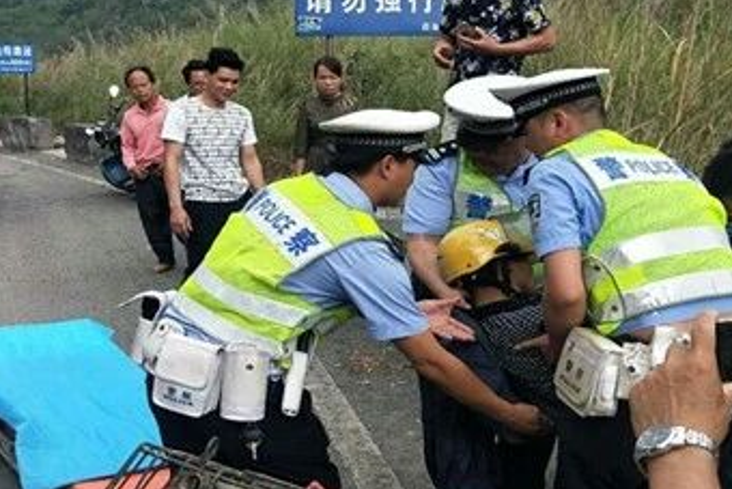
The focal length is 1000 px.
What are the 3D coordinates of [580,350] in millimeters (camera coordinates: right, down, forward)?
(505, 250, 2388)

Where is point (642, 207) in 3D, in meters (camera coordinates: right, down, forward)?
(0.67, -0.09, 2.47)

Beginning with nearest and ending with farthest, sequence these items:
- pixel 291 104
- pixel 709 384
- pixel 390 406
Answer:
pixel 709 384, pixel 390 406, pixel 291 104

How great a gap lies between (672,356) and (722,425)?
0.37ft

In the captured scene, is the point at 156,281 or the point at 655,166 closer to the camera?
the point at 655,166

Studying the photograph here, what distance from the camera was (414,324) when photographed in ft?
8.37

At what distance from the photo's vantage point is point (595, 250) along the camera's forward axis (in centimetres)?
252

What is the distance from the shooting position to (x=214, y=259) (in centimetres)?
261

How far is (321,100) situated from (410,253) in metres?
3.27

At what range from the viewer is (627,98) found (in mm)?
5520

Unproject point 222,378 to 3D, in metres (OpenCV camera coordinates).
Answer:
(-0.36, 0.34, 2.52)

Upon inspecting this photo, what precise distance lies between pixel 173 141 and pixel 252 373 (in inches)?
136

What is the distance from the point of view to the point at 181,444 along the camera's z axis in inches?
106

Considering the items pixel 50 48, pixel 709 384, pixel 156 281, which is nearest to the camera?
pixel 709 384

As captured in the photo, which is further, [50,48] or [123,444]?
[50,48]

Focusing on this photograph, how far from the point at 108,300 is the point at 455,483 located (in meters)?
3.81

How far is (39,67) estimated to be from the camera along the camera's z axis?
71.2 feet

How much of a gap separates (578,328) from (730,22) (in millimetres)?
3805

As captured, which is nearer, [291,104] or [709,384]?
[709,384]

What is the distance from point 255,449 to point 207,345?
32cm

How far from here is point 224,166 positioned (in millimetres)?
5789

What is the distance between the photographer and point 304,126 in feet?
22.6

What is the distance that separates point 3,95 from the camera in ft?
71.3
